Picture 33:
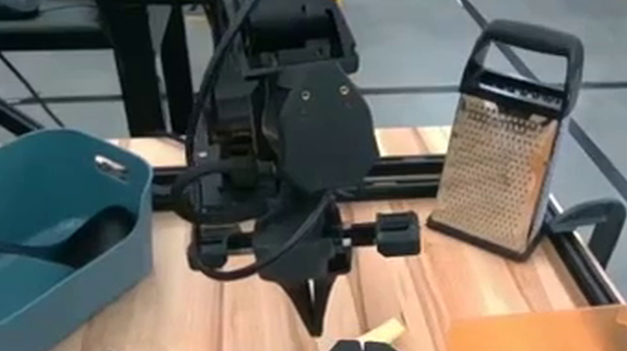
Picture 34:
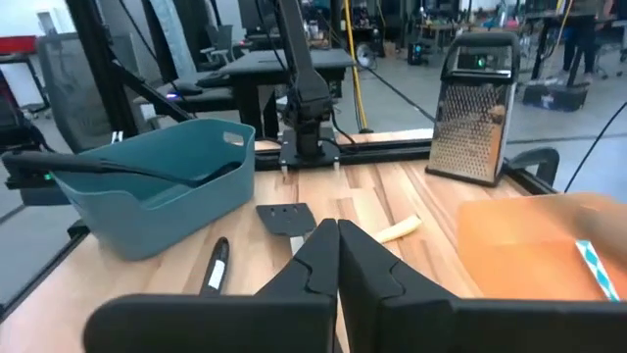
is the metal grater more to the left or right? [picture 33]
Right
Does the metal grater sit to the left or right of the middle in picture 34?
Right
